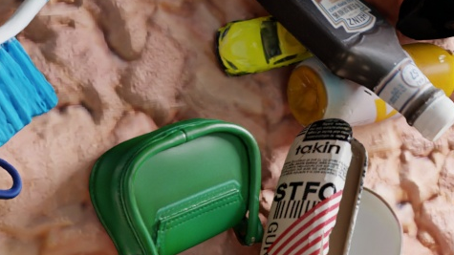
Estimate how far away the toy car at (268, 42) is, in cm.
76.5
